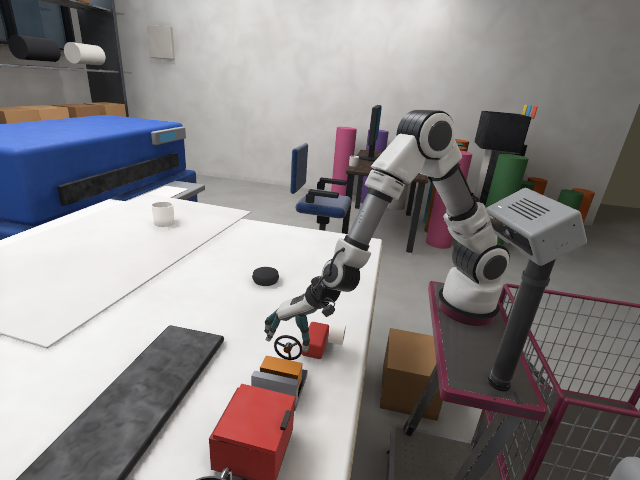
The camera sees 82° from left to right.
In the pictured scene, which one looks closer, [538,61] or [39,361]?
[39,361]

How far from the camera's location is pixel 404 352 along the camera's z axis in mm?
1836

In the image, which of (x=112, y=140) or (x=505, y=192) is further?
(x=505, y=192)

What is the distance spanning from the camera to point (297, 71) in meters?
4.86

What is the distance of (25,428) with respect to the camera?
780 millimetres

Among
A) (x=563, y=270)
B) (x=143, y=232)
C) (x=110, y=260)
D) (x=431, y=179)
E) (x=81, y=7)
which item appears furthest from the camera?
(x=81, y=7)

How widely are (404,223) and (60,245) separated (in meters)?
3.51

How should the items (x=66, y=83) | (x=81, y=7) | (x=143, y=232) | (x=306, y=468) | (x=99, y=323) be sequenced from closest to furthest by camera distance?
1. (x=306, y=468)
2. (x=99, y=323)
3. (x=143, y=232)
4. (x=81, y=7)
5. (x=66, y=83)

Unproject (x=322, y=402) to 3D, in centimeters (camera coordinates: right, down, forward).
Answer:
(0.6, 39.8, 90.1)

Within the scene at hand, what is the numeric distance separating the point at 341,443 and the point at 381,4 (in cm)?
488.5

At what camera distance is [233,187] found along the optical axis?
5.21 m

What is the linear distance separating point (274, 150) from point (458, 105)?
8.312ft

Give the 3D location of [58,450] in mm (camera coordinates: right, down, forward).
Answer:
(-511, 412, 719)

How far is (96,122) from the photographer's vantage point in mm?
2854

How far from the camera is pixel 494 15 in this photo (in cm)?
419.3

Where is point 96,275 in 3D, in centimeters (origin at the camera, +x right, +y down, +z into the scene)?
(-81.9, 13.0, 134.6)

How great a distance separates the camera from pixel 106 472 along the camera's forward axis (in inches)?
27.03

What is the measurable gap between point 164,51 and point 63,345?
16.991 feet

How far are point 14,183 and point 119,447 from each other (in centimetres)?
181.3

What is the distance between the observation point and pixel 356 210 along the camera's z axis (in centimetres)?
466.9

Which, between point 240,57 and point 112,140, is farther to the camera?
point 240,57

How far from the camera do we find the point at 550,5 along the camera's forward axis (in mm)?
4055

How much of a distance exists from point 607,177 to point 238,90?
4.92 meters
